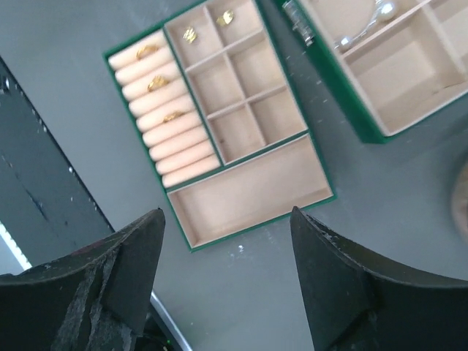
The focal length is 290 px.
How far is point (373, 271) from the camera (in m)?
0.074
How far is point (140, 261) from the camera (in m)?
0.110
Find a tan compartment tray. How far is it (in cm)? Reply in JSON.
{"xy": [248, 190], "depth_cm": 29.6}
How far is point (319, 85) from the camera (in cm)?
27.2
